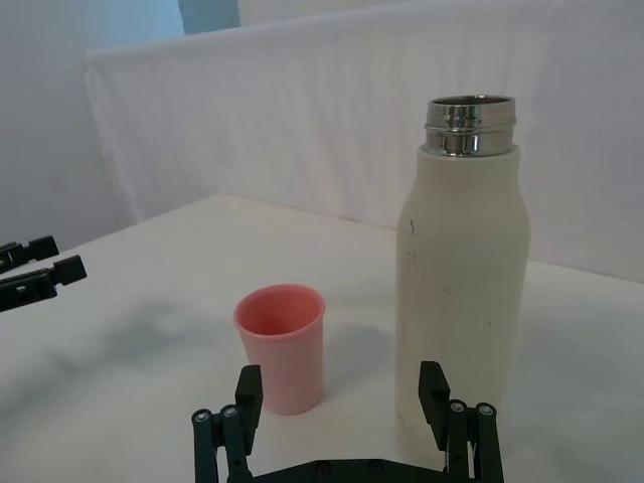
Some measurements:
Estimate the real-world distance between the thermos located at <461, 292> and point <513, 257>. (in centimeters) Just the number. 3.0
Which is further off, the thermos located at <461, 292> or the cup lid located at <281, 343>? cup lid
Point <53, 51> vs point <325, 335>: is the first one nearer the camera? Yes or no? no
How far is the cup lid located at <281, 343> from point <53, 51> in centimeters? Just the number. 99.0
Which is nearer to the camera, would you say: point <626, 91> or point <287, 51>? point <626, 91>
